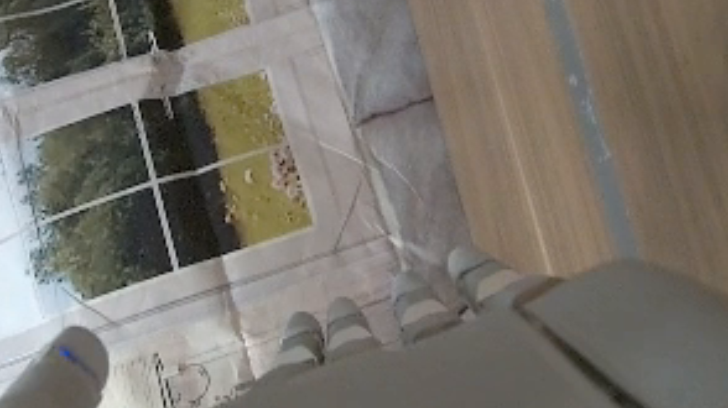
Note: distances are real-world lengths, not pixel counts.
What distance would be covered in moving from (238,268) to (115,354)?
12.2 cm

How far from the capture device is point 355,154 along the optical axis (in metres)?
0.505

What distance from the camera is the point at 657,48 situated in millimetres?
203

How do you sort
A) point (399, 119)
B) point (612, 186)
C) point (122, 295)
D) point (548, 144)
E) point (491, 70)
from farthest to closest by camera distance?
1. point (399, 119)
2. point (122, 295)
3. point (491, 70)
4. point (548, 144)
5. point (612, 186)

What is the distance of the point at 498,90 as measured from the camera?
35.6cm

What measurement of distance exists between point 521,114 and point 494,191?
0.092 metres

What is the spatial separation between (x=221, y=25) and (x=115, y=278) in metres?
0.237

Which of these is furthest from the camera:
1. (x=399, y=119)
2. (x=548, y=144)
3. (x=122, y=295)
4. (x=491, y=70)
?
(x=399, y=119)

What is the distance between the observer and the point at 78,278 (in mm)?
439

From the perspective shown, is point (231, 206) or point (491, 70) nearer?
point (491, 70)

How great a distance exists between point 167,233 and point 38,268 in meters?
0.119

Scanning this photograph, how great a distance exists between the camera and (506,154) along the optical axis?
0.374m

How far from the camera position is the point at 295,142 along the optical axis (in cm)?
49.7

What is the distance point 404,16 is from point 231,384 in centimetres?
34.5

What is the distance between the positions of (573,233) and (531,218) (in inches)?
2.02

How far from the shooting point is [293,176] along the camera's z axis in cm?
48.9

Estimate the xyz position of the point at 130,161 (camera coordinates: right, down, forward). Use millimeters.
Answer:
(-207, -34, 458)

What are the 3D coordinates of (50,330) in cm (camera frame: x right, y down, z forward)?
(-27.2, 10.1, 43.9)

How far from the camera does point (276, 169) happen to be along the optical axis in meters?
0.487

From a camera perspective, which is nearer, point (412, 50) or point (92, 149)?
point (92, 149)

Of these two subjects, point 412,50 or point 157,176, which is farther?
point 412,50

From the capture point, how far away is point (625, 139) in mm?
235

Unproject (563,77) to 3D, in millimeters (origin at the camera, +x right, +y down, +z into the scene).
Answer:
(88, -53, 273)
